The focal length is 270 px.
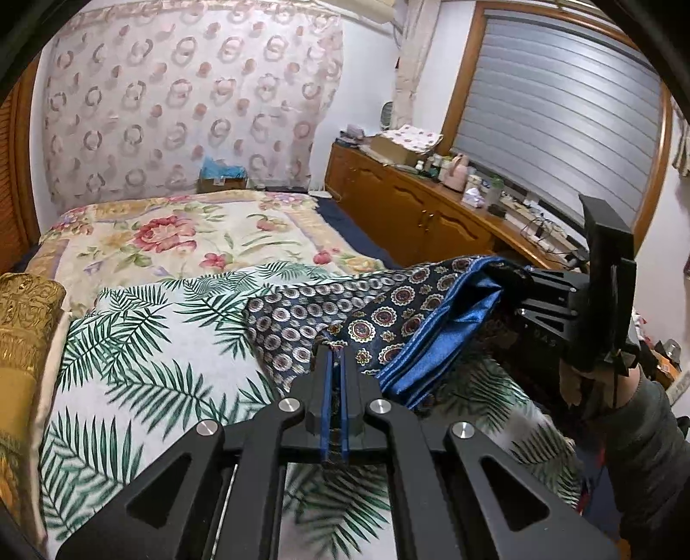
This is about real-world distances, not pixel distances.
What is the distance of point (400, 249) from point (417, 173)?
530 mm

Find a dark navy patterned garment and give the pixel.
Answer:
[388, 318]

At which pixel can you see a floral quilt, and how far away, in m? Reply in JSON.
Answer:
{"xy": [186, 232], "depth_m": 0.874}

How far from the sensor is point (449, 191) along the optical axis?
142.5 centimetres

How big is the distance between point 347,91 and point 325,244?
5.113 ft

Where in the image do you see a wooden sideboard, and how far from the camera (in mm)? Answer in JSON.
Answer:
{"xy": [414, 207], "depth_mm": 1455}

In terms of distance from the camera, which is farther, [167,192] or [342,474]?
[167,192]

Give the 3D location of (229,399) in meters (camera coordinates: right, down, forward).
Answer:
(-0.092, 0.094, 0.201)

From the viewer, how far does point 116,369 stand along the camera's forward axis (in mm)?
178

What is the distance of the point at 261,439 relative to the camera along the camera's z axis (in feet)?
0.196

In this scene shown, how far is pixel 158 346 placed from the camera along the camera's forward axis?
216 mm

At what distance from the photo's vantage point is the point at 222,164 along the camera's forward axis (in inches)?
63.89

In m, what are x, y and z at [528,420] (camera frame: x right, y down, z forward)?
(0.236, 0.161, 0.234)

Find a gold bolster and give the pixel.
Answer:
(26, 327)

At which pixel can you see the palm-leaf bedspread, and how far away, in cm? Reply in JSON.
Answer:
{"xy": [142, 371], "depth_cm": 18.9}

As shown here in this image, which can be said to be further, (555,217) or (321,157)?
(321,157)

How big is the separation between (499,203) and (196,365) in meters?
1.673

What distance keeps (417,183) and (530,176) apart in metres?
0.731

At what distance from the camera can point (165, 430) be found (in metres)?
0.158

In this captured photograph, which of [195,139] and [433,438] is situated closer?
[433,438]

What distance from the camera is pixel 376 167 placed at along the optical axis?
1.642 metres

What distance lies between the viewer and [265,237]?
97.2cm
